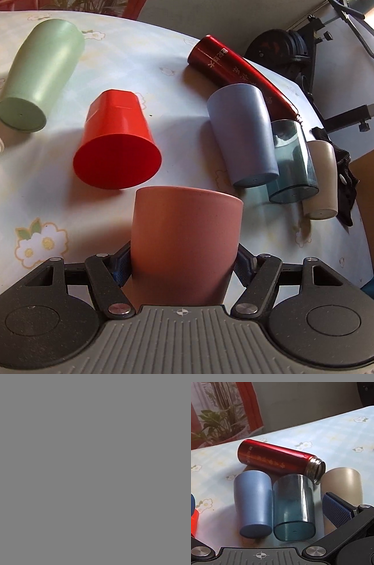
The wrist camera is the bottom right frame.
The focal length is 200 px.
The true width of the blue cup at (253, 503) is 61 mm.
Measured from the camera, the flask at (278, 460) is 369 mm away.
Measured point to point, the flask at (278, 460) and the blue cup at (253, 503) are 110 mm apart.
